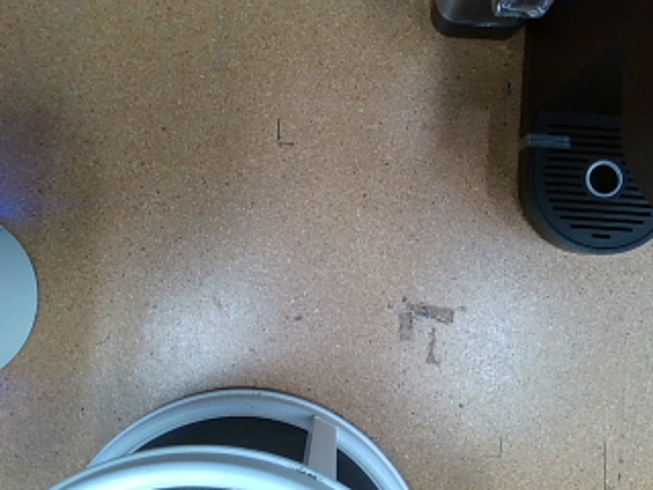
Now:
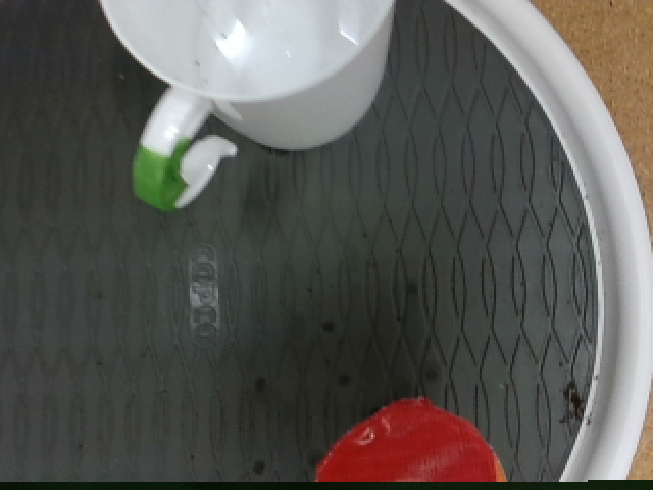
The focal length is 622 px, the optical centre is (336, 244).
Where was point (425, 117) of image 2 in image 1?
out of view
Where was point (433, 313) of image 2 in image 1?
out of view
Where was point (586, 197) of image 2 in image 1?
out of view
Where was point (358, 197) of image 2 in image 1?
out of view
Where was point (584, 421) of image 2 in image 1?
out of view
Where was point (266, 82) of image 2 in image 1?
out of view
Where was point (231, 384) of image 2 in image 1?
out of view
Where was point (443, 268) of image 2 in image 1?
out of view
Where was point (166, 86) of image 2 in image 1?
out of view
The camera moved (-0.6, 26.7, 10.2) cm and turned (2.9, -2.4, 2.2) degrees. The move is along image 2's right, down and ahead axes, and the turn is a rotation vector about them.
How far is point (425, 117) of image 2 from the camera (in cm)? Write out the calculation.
Same point in image 1: out of view, so can't triangulate
Depth by eye ~ 22.3 cm
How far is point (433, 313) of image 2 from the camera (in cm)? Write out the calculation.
Same point in image 1: out of view, so can't triangulate
Depth by eye ~ 21.6 cm
